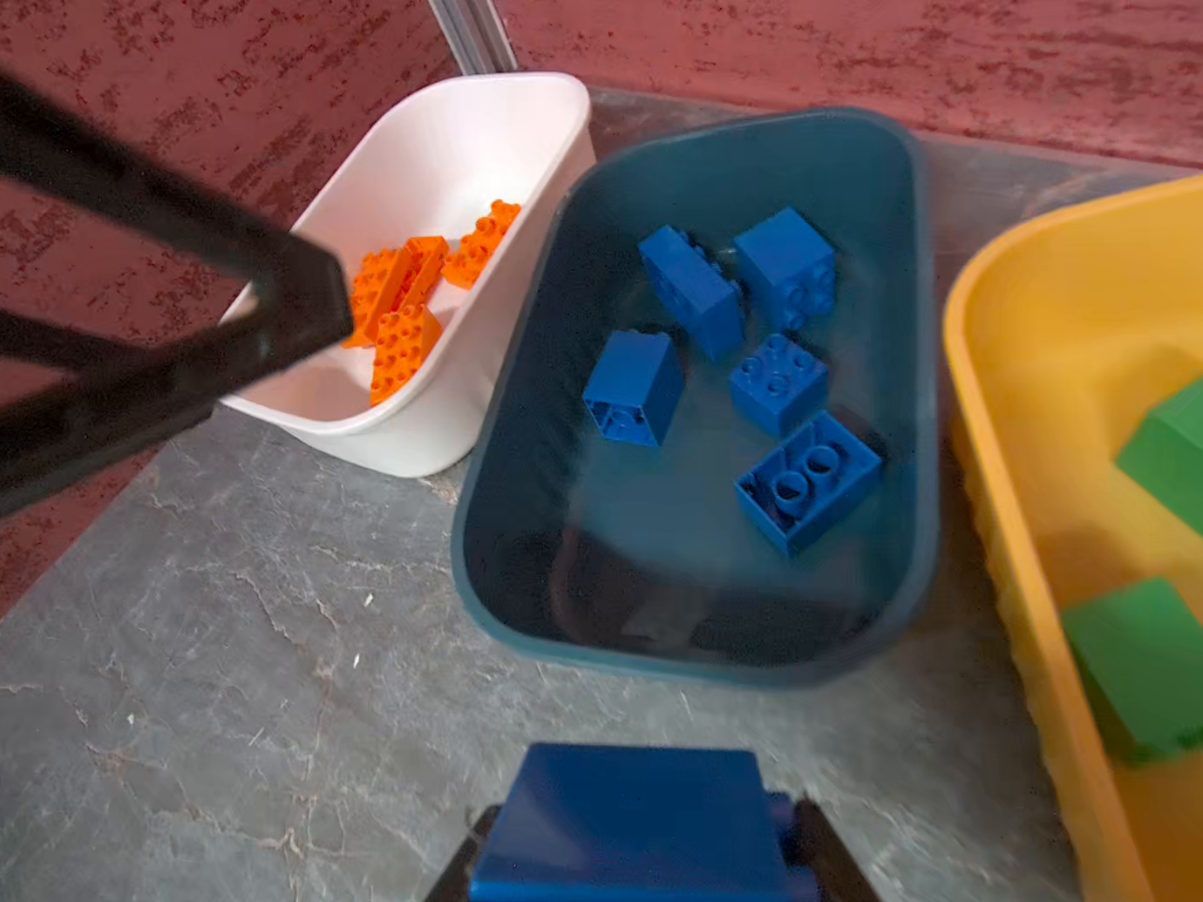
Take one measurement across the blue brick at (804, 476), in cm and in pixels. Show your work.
Physical size ≈ 3.7 cm
Edge pixels: (779, 446), (840, 518)
Apparent size = √((840 - 779)² + (518 - 446)²) = 94 px
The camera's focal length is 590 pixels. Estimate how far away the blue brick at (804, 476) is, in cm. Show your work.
Distance = focal length × physical size / apparent size = 590 × 3.7 / 94 = 23.2 cm
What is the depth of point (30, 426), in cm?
7.0
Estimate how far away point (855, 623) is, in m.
0.22
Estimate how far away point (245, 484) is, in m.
0.37
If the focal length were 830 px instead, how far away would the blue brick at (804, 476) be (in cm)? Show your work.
Distance = focal length × physical size / apparent size = 830 × 3.7 / 94 = 32.7 cm
